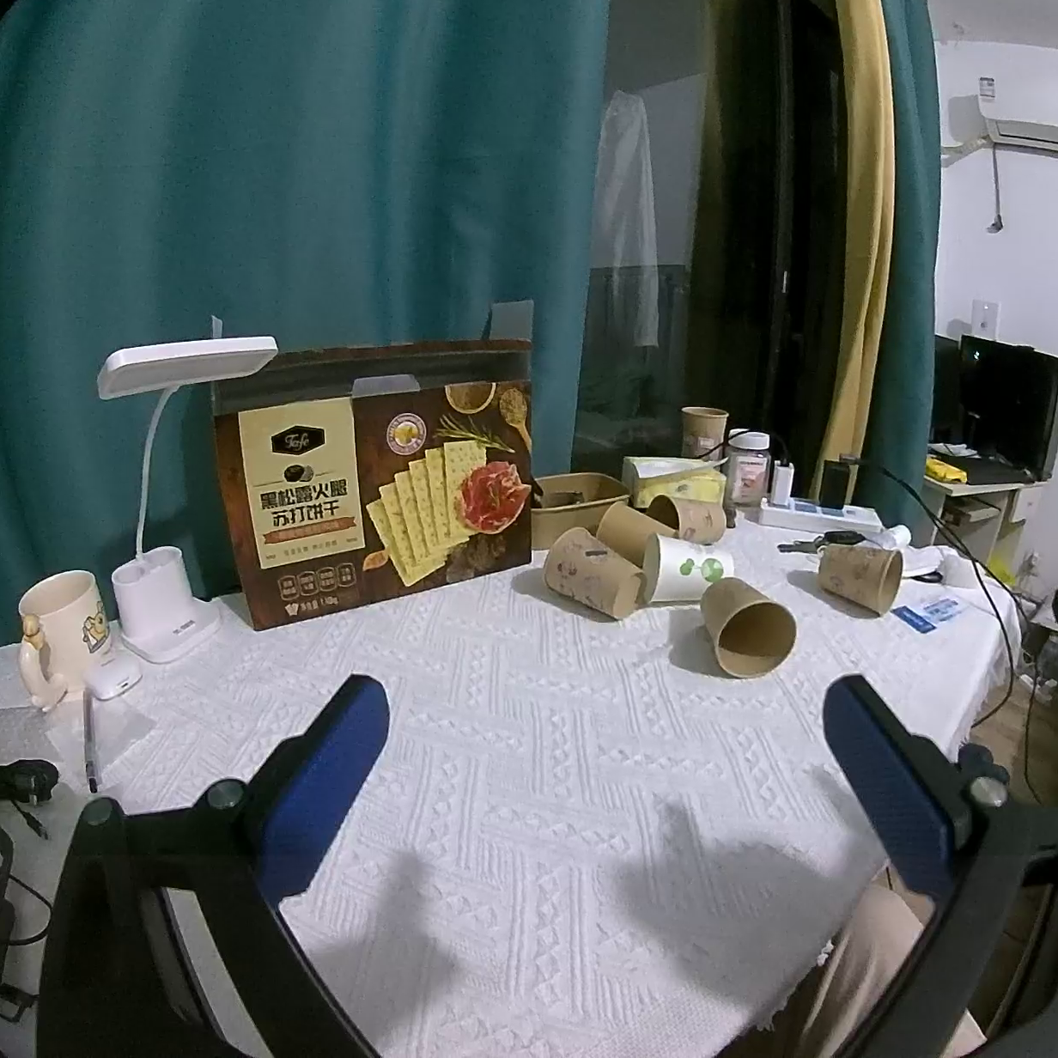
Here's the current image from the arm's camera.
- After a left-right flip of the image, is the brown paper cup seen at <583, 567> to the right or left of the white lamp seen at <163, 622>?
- Left.
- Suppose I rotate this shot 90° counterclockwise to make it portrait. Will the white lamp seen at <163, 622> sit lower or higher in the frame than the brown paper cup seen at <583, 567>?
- Lower.
